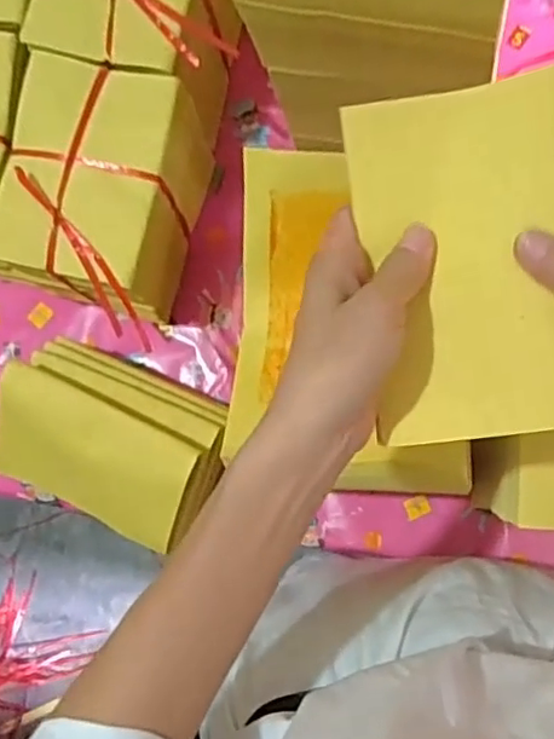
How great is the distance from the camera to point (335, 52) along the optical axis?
1.646ft

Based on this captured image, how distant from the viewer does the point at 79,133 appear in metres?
0.561

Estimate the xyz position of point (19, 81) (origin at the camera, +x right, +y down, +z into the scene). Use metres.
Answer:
(-0.192, -0.213, 0.574)

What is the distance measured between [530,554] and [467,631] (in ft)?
0.653

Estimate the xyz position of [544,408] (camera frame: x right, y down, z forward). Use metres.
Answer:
(0.132, 0.020, 0.332)

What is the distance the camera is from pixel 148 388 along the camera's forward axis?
57.3 cm

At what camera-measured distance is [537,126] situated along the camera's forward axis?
326 millimetres

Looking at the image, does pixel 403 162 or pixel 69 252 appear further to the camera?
pixel 69 252

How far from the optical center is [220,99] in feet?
2.172

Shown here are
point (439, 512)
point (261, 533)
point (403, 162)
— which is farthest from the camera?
point (439, 512)

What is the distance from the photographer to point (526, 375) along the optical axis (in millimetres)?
337

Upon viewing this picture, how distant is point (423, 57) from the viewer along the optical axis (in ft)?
1.576

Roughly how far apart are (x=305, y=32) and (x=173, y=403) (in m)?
0.283

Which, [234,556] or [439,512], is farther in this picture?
[439,512]

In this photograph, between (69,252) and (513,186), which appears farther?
(69,252)

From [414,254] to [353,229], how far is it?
0.119 feet

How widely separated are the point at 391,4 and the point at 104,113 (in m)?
0.239

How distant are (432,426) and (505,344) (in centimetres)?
5.5

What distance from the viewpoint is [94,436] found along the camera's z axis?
55.3 centimetres

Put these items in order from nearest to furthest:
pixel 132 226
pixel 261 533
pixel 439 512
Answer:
1. pixel 261 533
2. pixel 132 226
3. pixel 439 512

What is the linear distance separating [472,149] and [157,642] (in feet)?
0.894

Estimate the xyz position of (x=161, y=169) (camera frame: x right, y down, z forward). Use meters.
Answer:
(-0.084, -0.146, 0.553)

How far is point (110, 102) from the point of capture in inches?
22.13
